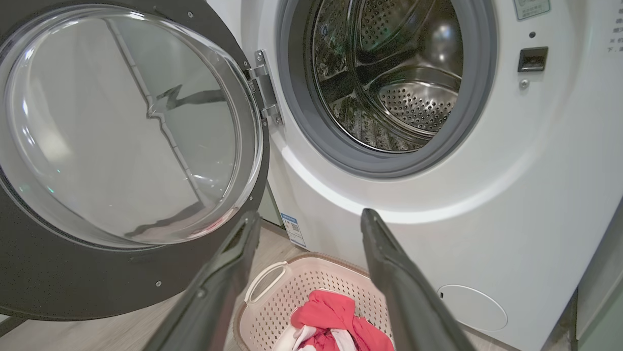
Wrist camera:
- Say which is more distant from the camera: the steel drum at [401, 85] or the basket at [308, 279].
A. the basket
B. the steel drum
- B
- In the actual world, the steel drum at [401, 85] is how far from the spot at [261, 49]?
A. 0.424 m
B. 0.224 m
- A
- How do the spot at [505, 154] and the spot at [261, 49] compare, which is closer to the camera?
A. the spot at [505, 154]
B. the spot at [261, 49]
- A
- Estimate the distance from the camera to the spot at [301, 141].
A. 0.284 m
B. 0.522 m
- B
